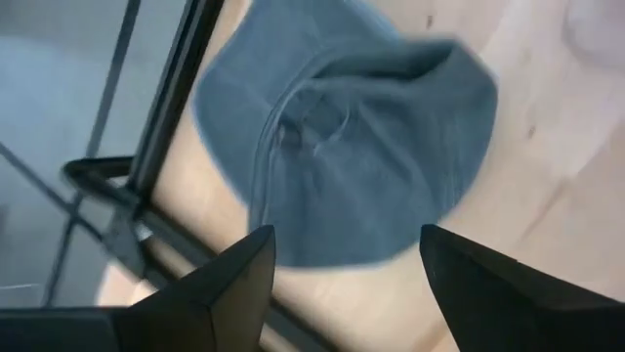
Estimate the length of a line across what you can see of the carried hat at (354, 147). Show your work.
True span ≈ 22.1 cm
Edges: (200, 84), (463, 193)
Span in the image = √((463 − 200)² + (193 − 84)²) = 285 px
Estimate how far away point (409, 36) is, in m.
0.224
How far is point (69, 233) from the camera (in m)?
1.773
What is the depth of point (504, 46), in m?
0.205
